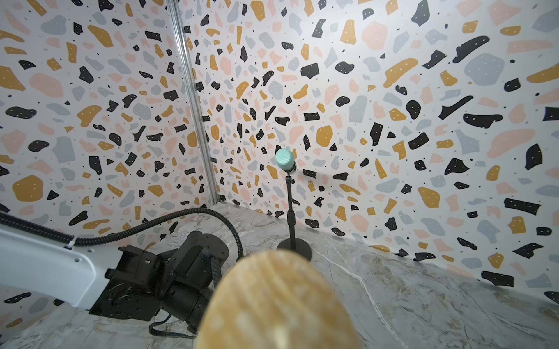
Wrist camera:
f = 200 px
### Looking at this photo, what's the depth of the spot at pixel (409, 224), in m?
Estimated at 0.575 metres.

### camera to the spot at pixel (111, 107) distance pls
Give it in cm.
Approximately 65.7 centimetres.

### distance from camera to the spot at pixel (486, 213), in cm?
47.2 centimetres.

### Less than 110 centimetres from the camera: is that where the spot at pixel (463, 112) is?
Yes

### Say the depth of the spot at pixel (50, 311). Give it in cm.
58.0 centimetres, roughly.

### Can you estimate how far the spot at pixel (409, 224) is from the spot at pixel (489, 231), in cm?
It comes to 16.3 centimetres.

